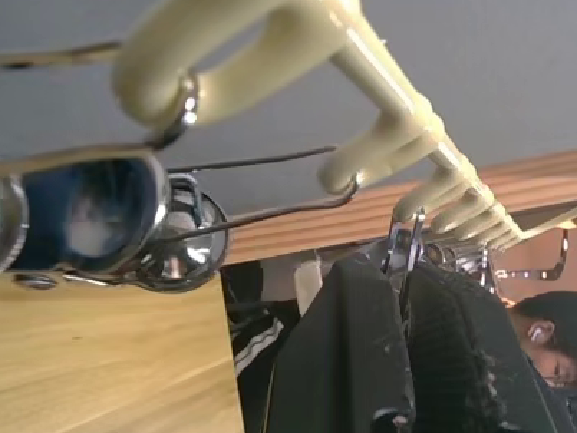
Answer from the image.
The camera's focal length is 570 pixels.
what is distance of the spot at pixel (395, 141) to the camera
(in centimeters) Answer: 9.7 cm
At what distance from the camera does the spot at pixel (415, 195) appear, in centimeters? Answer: 11.9 cm
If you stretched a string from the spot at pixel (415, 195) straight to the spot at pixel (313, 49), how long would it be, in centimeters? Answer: 4.9 cm
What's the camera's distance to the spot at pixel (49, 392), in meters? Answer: 0.350 m
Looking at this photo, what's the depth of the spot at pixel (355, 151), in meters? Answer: 0.102 m
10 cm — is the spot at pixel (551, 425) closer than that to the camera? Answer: yes
